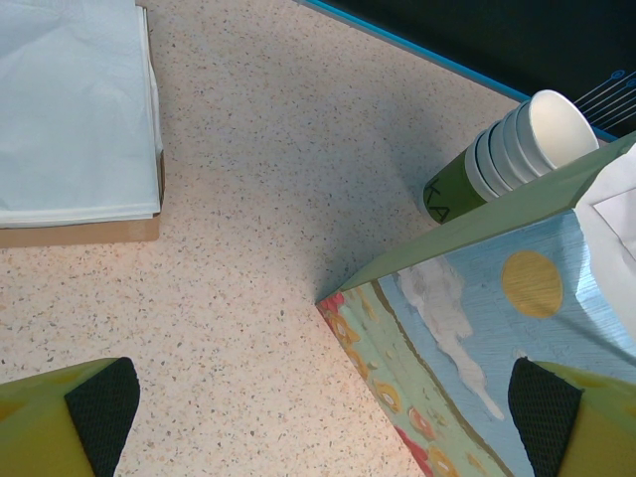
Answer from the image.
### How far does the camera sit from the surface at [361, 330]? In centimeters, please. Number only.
33.2

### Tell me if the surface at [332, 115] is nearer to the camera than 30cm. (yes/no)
No.

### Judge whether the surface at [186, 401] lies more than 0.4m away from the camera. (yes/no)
No.

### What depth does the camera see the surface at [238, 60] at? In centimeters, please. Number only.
43.9

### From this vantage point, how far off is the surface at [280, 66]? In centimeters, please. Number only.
46.1

